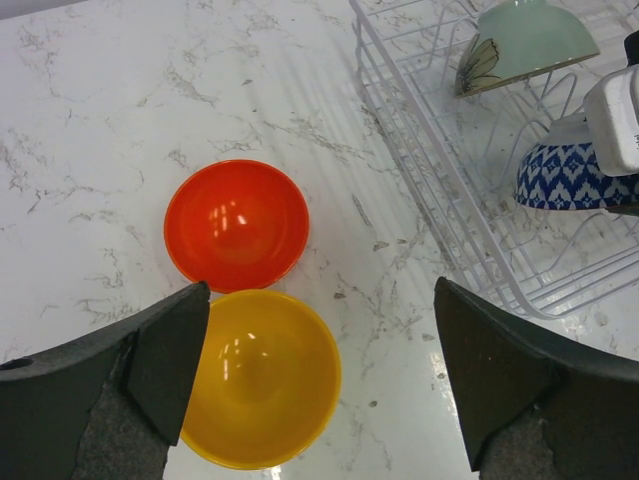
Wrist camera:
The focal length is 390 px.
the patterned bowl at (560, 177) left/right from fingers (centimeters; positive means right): +17.6
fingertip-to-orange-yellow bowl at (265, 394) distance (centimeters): 17.0
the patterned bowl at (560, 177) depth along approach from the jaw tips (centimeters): 13.9
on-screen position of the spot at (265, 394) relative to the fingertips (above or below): below
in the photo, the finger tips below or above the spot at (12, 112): below
